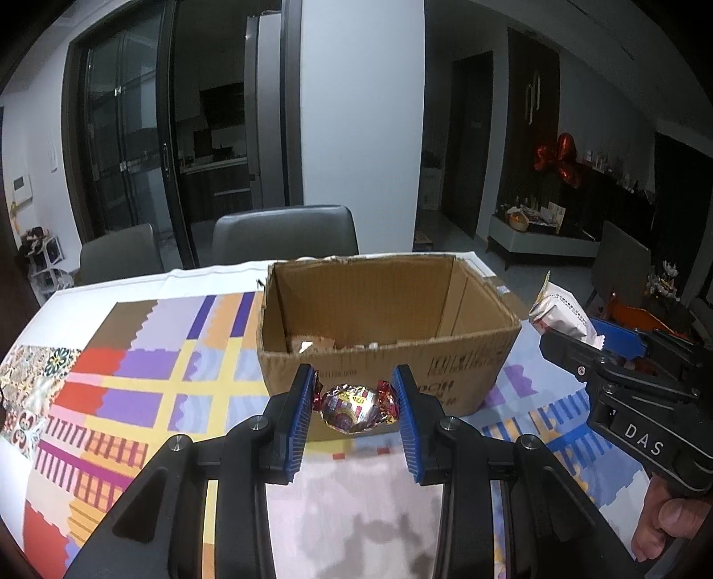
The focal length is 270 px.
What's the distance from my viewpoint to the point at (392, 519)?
0.207 metres

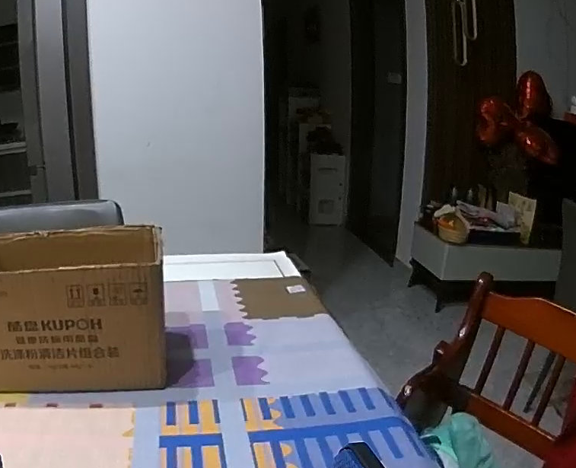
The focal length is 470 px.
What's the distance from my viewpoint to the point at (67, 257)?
0.550 metres

